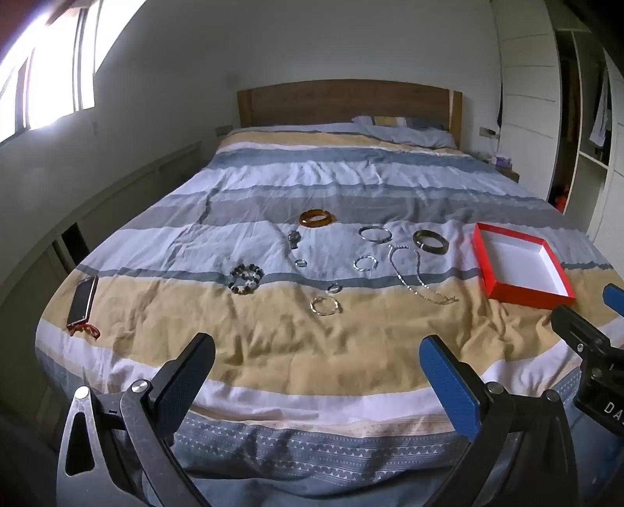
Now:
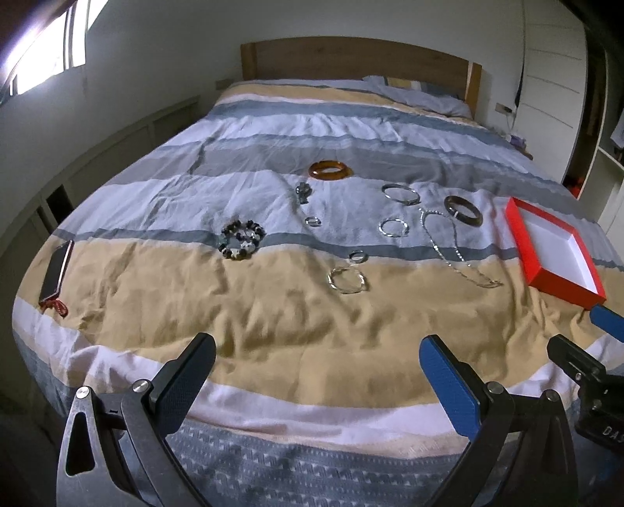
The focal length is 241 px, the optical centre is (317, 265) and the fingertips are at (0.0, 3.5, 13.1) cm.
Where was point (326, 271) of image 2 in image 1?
[309, 300]
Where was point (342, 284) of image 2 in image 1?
[321, 308]
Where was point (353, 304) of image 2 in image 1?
[328, 323]
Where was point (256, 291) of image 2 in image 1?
[257, 317]
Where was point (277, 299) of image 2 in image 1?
[273, 322]
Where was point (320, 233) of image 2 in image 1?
[306, 272]
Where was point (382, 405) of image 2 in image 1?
[350, 393]
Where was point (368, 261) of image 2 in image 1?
[342, 291]
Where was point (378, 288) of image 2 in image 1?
[348, 311]
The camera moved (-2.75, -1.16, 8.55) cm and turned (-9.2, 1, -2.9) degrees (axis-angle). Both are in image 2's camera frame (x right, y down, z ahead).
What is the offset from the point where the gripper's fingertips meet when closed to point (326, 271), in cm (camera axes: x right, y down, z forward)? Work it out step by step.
In image 1: (309, 300)
Lens distortion: small
Corrected for the turn = (309, 300) rotated by (9.2, -1, 2.9) degrees = (304, 261)
Disparity in x = 304 - 326 = -22 px
Pixels from centre = 304 - 317 = -13 px
Depth = (focal length * move right - pixels from centre * move ahead) / disparity = (241 * (-2.75) - (-13) * 8.55) / (-22) = (-662.75 - (-111.15)) / (-22) = -551.6 / (-22) = 25.1 cm
Right of the camera = (x - centre x) * depth / focal length = (326 - 317) * 25.1 / 241 = 0.9 cm
Down from the camera = (y - centre y) * depth / focal length = (271 - 265) * 25.1 / 241 = 0.6 cm
Offset = (right, down, depth) - fingertips = (0.9, 0.6, 25.1) - (0.0, 3.5, 13.1) = (0.9, -2.9, 12.0) cm
Between the fingers? no
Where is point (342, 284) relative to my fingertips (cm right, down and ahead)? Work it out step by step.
In image 1: (321, 308)
Lens distortion: small
Corrected for the turn = (321, 308) rotated by (9.2, -1, 2.9) degrees = (316, 269)
Disparity in x = 316 - 342 = -26 px
Pixels from centre = 316 - 317 = -1 px
Depth = (focal length * move right - pixels from centre * move ahead) / disparity = (241 * (-2.75) - (-1) * 8.55) / (-26) = (-662.75 - (-8.55)) / (-26) = -654.2 / (-26) = 25.2 cm
Right of the camera = (x - centre x) * depth / focal length = (342 - 317) * 25.2 / 241 = 2.6 cm
Down from the camera = (y - centre y) * depth / focal length = (284 - 265) * 25.2 / 241 = 2.0 cm
Offset = (right, down, depth) - fingertips = (2.6, 2.0, 25.2) - (0.0, 3.5, 13.1) = (2.6, -1.5, 12.1) cm
Between the fingers? no
